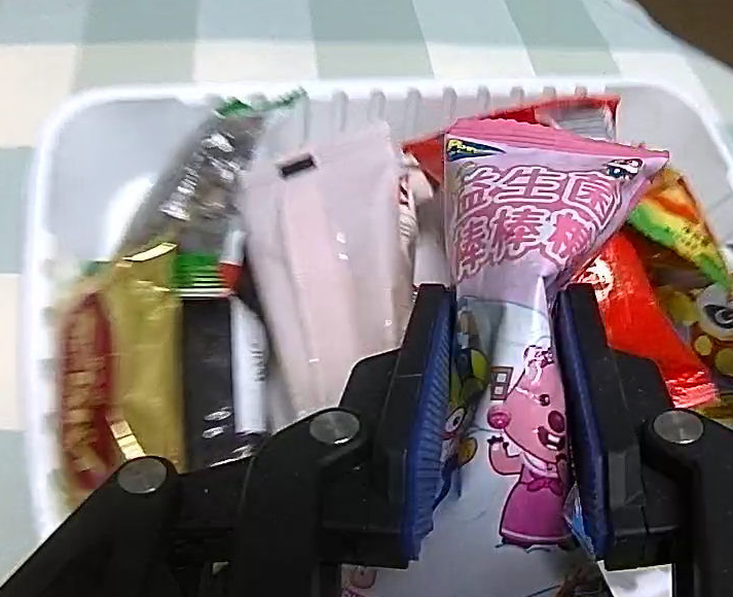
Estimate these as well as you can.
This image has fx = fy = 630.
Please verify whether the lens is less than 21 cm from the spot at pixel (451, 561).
yes
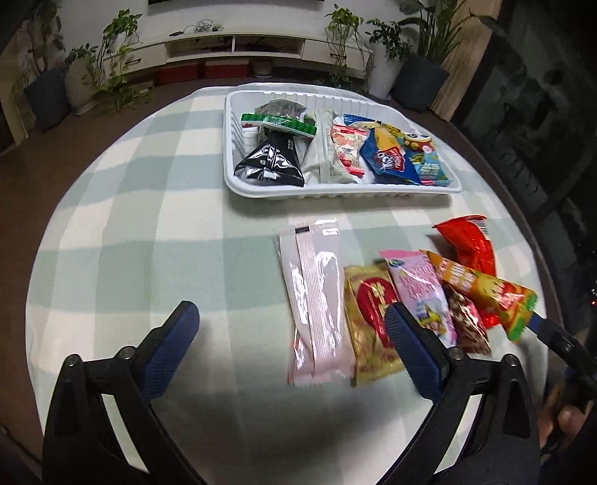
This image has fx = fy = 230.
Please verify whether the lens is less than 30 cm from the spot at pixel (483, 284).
yes
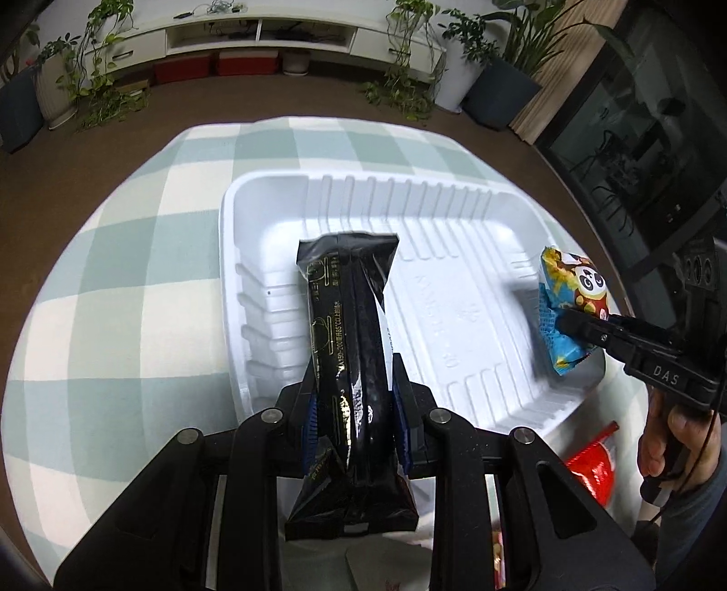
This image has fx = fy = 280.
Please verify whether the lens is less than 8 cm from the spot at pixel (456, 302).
no
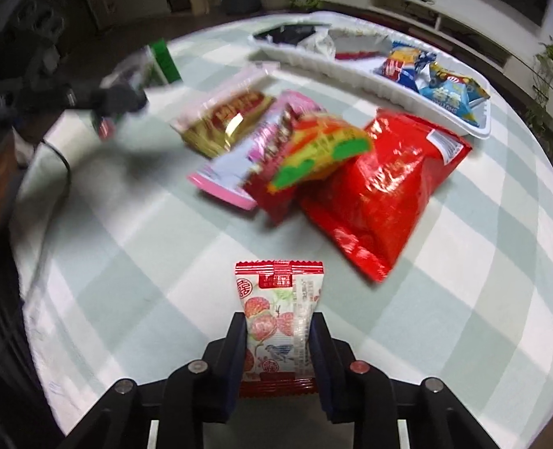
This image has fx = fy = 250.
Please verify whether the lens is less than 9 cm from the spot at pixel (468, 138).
no
